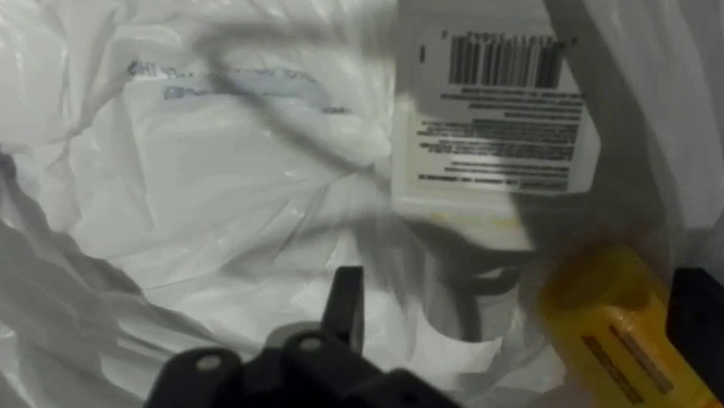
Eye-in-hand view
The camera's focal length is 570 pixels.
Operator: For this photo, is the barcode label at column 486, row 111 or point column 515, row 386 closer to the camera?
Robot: It looks like the barcode label at column 486, row 111 is nearer.
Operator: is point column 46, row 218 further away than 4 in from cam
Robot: Yes.
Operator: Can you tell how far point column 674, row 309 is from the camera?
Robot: About 0.150 m.
